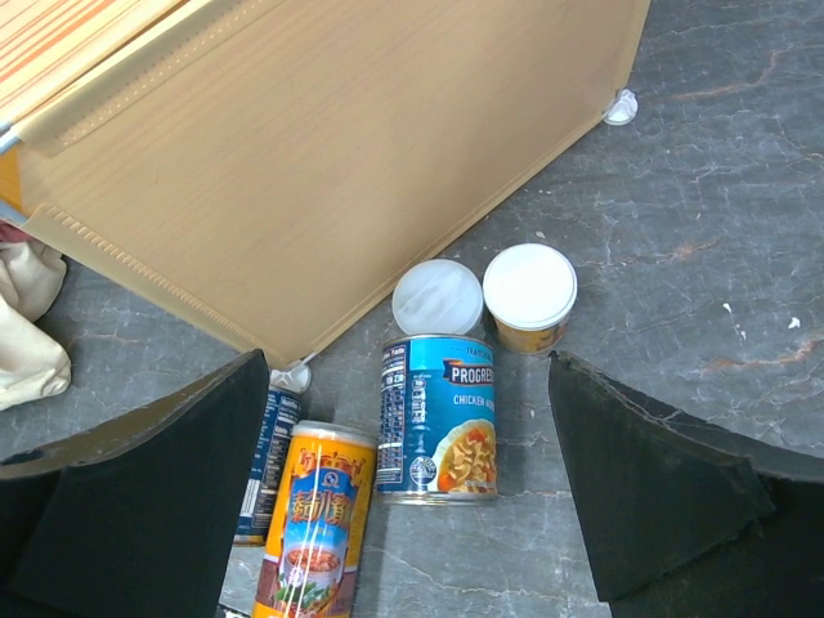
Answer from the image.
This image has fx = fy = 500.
Mirror the photo across its vertical centre line. From the orange can near x=322, y=507, which way is the white-lidded can near x=531, y=282 now, right or left?

left

From this camera angle, which side of the orange can near x=322, y=507 should you avoid searching to find the white-lidded can near x=531, y=282: left or right?

left

